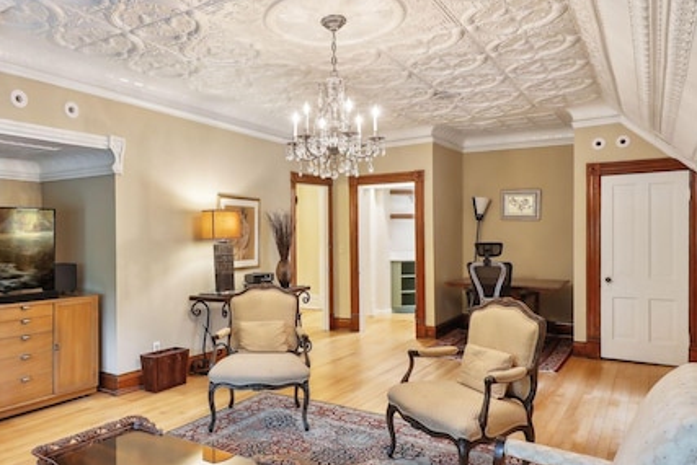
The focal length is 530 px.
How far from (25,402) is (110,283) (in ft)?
3.74

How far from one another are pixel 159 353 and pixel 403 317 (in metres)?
4.95

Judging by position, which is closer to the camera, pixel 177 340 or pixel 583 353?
pixel 177 340

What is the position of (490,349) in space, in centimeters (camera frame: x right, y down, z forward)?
(86, 73, 338)

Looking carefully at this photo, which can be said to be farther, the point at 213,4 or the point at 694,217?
the point at 694,217

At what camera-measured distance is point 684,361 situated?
5.82 m

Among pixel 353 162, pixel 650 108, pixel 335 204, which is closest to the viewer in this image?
pixel 353 162

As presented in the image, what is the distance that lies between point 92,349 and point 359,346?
3.26 m

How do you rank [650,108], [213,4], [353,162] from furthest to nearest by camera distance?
[650,108] > [353,162] > [213,4]

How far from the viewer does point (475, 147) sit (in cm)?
783

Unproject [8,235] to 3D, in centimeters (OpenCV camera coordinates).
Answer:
(-274, 3, 396)

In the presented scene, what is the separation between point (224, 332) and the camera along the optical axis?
4143 mm

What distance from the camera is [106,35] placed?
3434 mm

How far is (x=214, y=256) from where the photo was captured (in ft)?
17.4

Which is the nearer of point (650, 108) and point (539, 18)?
point (539, 18)

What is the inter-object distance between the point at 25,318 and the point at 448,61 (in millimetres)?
3912

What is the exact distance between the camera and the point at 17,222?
4015 millimetres

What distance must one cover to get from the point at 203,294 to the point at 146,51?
2.41m

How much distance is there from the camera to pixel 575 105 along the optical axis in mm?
5915

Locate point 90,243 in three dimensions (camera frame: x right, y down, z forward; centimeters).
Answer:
(-234, 10, 454)

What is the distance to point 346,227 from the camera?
769cm

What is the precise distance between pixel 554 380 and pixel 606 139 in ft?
8.89

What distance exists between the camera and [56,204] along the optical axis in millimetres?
4855
